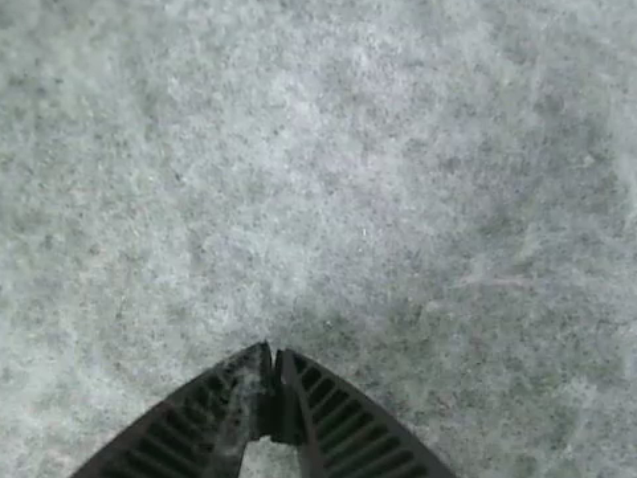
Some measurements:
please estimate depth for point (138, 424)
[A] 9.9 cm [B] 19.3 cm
[A]
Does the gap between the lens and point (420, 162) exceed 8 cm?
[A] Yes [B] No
[A]
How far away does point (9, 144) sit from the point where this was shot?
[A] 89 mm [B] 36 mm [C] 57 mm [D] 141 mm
[D]
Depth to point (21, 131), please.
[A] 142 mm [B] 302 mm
[A]
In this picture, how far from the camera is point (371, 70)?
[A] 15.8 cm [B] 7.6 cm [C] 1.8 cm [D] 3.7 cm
[A]
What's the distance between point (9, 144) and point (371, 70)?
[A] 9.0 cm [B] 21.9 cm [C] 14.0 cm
[A]
